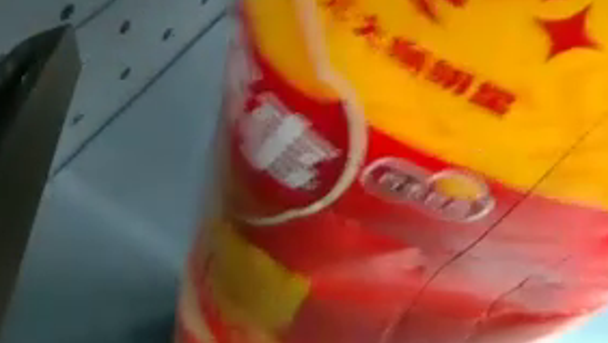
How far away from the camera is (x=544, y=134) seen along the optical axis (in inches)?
2.49

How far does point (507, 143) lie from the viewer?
0.216ft

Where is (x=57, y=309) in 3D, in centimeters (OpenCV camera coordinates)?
(-7.3, 4.1, 21.4)

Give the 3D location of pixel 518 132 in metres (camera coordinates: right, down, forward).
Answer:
(0.019, -0.004, 0.064)

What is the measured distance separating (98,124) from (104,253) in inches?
1.83

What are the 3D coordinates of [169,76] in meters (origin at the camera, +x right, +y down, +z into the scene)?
(-0.052, -0.036, 0.270)

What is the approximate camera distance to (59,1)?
18.8cm

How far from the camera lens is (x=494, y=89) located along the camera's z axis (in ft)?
0.200

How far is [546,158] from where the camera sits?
0.066 metres

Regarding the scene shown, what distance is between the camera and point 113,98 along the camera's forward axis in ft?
0.800

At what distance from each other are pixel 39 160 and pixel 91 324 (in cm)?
11.8

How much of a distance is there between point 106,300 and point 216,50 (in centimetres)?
11.2

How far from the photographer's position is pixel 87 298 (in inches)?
8.56

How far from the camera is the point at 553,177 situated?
6.8 cm

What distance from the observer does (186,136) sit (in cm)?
25.7

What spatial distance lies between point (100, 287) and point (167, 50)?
0.306ft

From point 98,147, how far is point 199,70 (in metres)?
0.053
